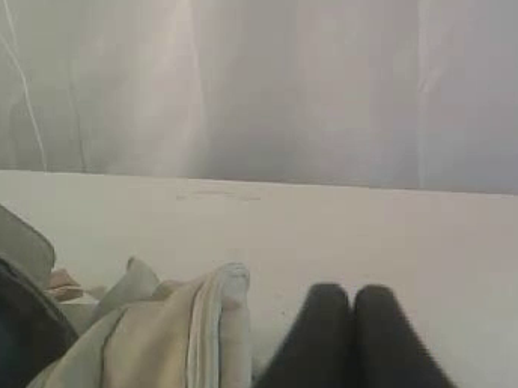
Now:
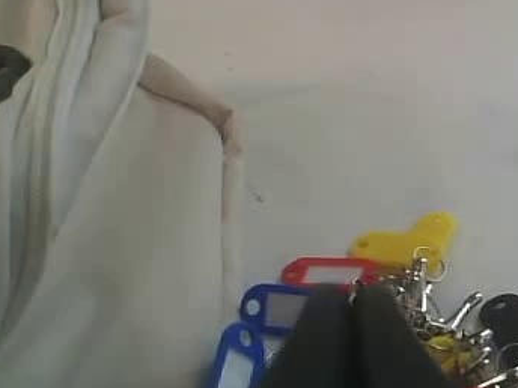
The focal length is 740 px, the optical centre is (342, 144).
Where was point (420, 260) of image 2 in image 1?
out of view
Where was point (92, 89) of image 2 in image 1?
out of view
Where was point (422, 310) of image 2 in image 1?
out of view
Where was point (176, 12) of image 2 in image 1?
[242, 236]
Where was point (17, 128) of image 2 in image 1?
out of view
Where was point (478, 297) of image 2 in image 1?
out of view
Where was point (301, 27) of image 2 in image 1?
[351, 279]
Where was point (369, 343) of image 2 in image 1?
on the gripper
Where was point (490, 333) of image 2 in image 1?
out of view
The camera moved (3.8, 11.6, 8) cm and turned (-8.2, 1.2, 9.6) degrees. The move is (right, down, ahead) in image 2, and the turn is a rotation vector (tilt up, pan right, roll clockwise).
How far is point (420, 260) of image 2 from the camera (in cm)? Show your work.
Same point in image 1: out of view, so can't triangulate
Depth ≈ 35.2 cm
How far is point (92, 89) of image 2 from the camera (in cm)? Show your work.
Same point in image 1: out of view, so can't triangulate
Depth ≈ 22.7 cm
